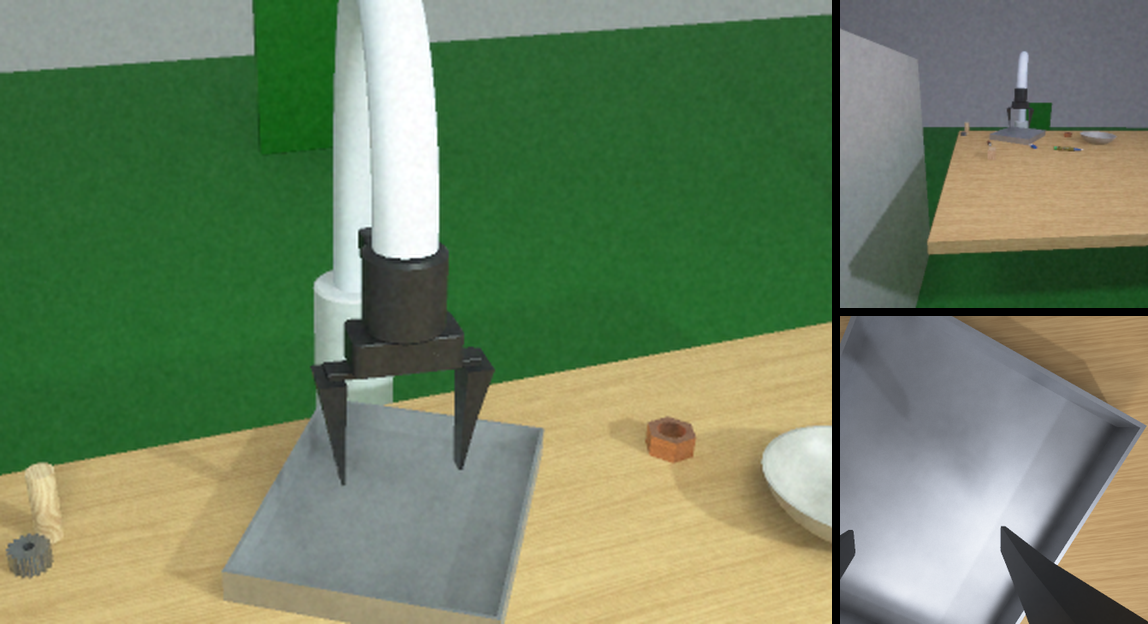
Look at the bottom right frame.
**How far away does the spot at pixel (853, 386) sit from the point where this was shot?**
0.168 m.

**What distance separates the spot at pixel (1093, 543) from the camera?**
0.231 m.

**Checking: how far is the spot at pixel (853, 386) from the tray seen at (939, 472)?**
0.089 m.

